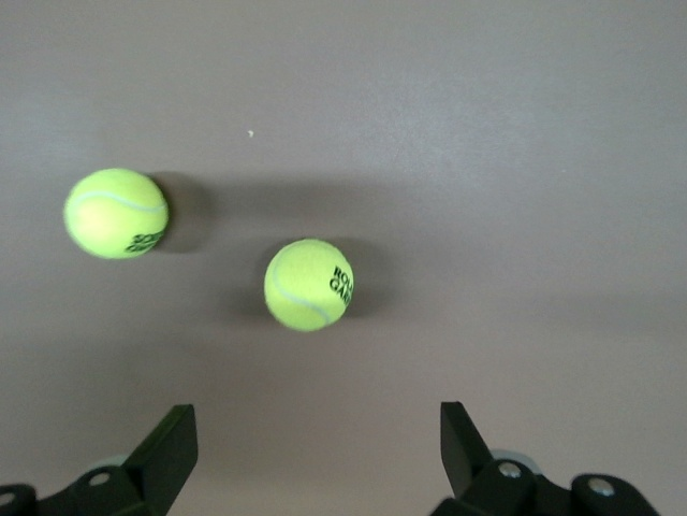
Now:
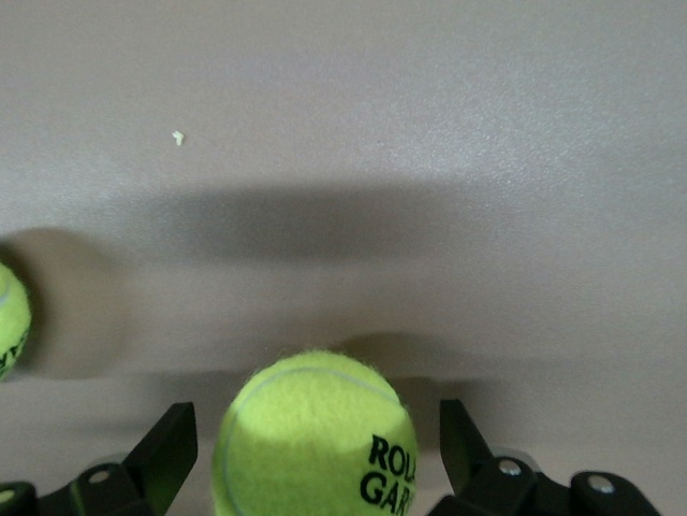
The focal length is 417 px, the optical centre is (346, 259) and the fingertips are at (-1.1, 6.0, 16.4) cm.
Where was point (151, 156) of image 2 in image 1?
[235, 141]
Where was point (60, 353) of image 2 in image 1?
[176, 239]
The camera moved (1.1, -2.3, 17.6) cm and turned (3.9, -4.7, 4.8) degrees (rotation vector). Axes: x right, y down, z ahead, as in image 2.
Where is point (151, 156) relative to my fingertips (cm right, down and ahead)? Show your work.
Match in image 1: (235, 141)
Lens distortion: small
Corrected for the turn = (235, 141) rotated by (-3.9, 4.7, -4.8) degrees = (264, 181)
Shift in x = 264 - 151 = 113 px
Pixels from centre = 264 - 346 = -82 px
Depth = (focal length × move right - pixels from centre × move ahead) / shift = (417 × 1.1 - (-82) × 17.6) / 113 = (458.7 - (-1443.2)) / 113 = 1901.9 / 113 = 16.8 cm
Right of the camera = (x - centre x) × depth / focal length = (151 - 346) × 16.8 / 417 = -7.9 cm
Down from the camera = (y - centre y) × depth / focal length = (156 - 259) × 16.8 / 417 = -4.1 cm
From the fingertips = (right, down, depth) - fingertips = (-7.9, -4.1, 16.8) - (-1.1, 6.0, 16.4) = (-6.8, -10.1, 0.4) cm
Between the fingers? no
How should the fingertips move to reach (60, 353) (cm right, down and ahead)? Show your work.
Match in image 1: (176, 239)
Lens distortion: small
Corrected for the turn = (176, 239) rotated by (-3.9, 4.7, -4.8) degrees = (215, 280)
Shift in x = 215 - 60 = 155 px
Pixels from centre = 215 - 346 = -131 px
Depth = (focal length × move right - pixels from centre × move ahead) / shift = (417 × 1.1 - (-131) × 17.6) / 155 = (458.7 - (-2305.6)) / 155 = 2764.3 / 155 = 17.8 cm
Right of the camera = (x - centre x) × depth / focal length = (60 - 346) × 17.8 / 417 = -12.2 cm
Down from the camera = (y - centre y) × depth / focal length = (353 - 259) × 17.8 / 417 = 4.0 cm
From the fingertips = (right, down, depth) - fingertips = (-12.2, 4.0, 17.8) - (-1.1, 6.0, 16.4) = (-11.1, -2.0, 1.4) cm
Between the fingers? no
